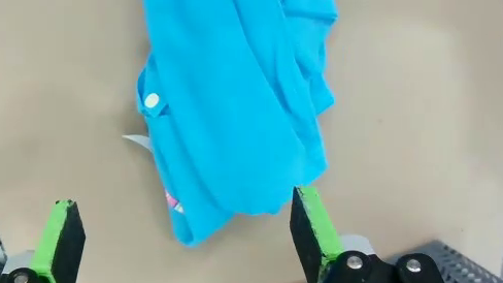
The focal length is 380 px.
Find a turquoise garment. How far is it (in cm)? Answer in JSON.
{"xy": [241, 13], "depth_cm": 26.4}
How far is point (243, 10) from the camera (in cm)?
26.3
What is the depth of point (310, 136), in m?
0.291
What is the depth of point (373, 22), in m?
0.312
